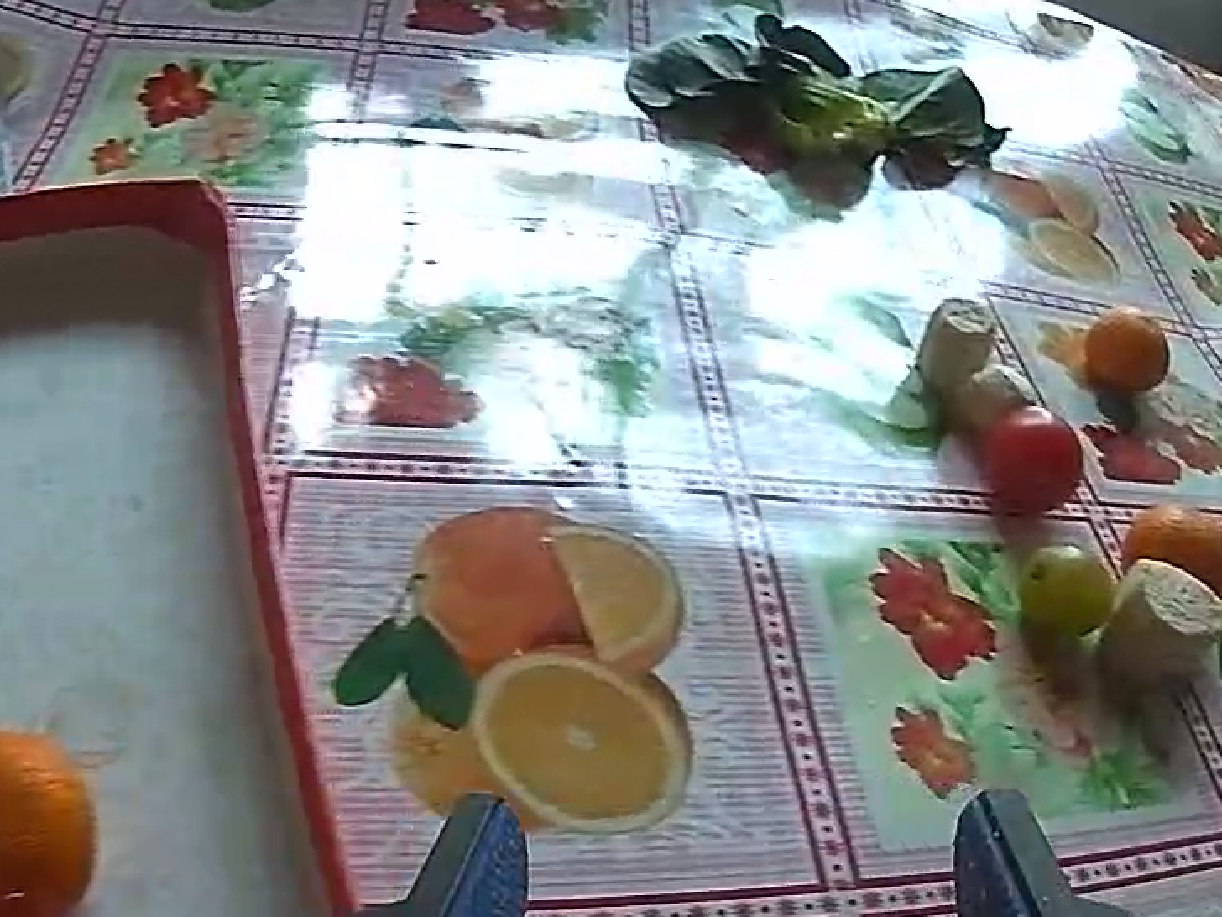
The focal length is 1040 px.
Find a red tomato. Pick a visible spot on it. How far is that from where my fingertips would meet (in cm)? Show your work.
Where the fingertips would meet: at (735, 817), depth ≈ 13.1 cm
Red tomato: at (1036, 457), depth ≈ 30.2 cm
Forward = object depth − fingertip depth = 30.2 − 13.1 = 17.1 cm
Right of the fingertips ≈ 9.1 cm
Down from the fingertips ≈ -6.2 cm
Total distance = √(forward² + right² + down²) = √(17.1² + 9.1² + (-6.2)²) = 20.3 cm
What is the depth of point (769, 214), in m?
0.40
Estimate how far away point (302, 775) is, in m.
0.18
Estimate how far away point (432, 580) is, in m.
0.24
